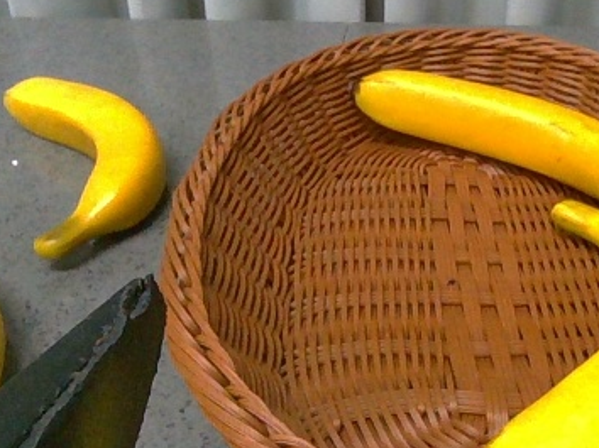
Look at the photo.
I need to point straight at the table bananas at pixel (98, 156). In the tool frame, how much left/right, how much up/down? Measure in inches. Move 6.1 in to the left and 5.0 in down.
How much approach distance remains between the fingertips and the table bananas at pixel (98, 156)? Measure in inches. It's 9.6 in.
